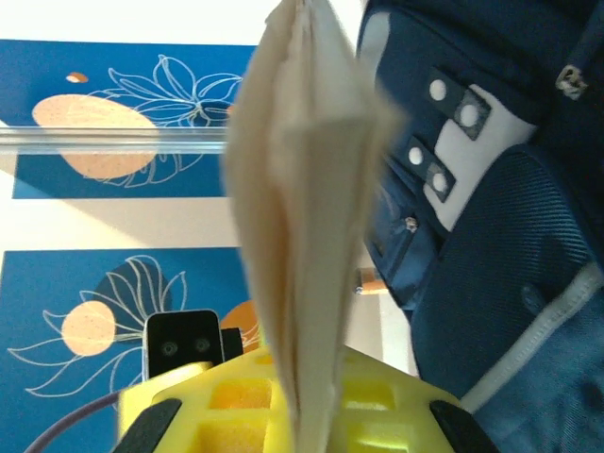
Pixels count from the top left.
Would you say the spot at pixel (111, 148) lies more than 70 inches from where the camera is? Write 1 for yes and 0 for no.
0
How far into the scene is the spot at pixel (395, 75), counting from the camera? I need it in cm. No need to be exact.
32 centimetres
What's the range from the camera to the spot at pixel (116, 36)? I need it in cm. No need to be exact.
52 centimetres
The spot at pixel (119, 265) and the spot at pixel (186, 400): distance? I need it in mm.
747 millimetres
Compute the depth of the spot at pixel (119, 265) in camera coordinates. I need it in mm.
729 millimetres
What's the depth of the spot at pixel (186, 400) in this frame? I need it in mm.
64 millimetres
